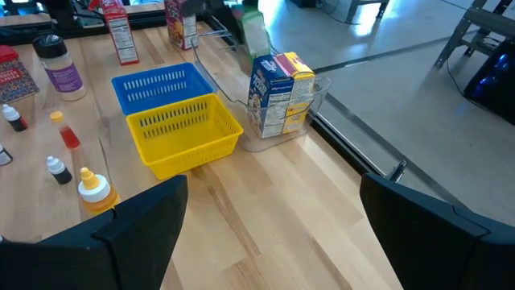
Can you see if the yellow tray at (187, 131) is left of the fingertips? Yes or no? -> yes
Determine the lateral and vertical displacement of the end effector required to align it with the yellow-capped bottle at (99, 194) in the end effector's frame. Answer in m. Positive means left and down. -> (0.174, 0.088)
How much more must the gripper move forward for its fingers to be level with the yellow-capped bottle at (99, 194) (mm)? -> 140
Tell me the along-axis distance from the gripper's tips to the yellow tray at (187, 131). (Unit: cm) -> 34.9
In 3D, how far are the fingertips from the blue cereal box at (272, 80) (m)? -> 0.299
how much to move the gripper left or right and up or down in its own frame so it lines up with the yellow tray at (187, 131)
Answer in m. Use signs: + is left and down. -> (0.133, 0.087)
